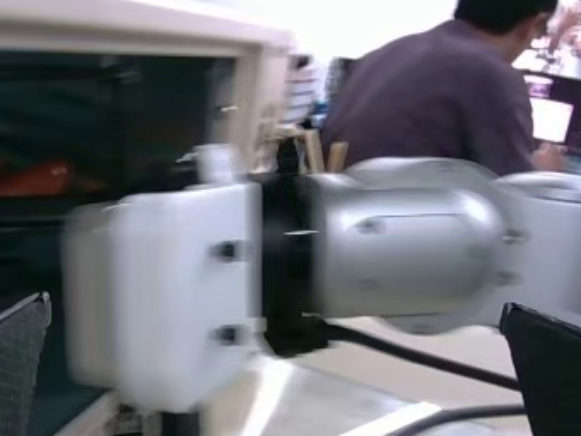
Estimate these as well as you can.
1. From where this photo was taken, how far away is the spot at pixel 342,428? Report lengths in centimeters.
Roughly 34.9 cm
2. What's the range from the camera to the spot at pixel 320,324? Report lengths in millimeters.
Roughly 220 mm
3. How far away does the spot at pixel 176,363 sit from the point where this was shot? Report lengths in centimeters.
Roughly 14.9 cm
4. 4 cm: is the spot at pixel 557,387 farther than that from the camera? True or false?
True
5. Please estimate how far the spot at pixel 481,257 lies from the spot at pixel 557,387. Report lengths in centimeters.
Roughly 12.7 cm
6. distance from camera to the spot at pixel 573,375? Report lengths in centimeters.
Roughly 8.7 cm
